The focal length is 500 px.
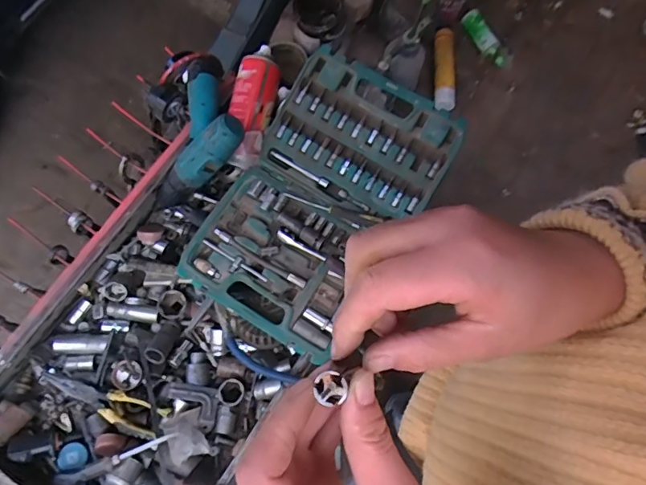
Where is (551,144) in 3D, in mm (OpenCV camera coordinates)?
(674, -288, 1460)

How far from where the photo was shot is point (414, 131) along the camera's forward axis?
0.676 meters

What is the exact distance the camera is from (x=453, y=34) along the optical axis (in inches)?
60.41

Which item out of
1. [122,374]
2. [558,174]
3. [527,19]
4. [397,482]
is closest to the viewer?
[397,482]

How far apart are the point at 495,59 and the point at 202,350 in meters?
1.344

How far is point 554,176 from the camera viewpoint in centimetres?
143.0

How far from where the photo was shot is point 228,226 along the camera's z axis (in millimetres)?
707

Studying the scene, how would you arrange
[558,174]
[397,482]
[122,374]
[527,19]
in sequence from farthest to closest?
[527,19]
[558,174]
[122,374]
[397,482]

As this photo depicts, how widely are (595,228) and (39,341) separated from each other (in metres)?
0.712

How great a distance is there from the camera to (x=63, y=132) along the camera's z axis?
1525 millimetres

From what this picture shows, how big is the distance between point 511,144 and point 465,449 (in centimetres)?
128.4

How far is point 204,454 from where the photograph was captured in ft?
2.141

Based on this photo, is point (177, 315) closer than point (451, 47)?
Yes

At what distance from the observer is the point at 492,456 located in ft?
0.947

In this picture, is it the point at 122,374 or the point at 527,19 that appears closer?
the point at 122,374

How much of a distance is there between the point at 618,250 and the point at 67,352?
0.696 metres

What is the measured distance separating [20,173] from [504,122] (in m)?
1.468

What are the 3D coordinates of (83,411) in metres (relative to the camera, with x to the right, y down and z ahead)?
(-0.336, 0.238, 0.696)

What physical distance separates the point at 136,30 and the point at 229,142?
3.915 feet

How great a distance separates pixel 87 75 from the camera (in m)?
1.532

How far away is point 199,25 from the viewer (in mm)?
1593

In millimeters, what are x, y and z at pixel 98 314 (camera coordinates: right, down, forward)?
(-325, 104, 716)

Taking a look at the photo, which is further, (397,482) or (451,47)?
(451,47)
